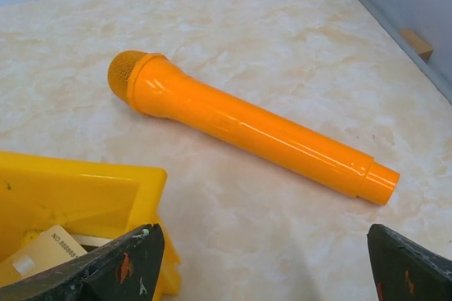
| the orange cylinder at 150,83 left or right of hand | Left. |
| viewer distance to the orange cylinder at 150,83 | 10 inches. |
| the orange divided bin at 0,195 side relative to gripper (left/right) | Left. |
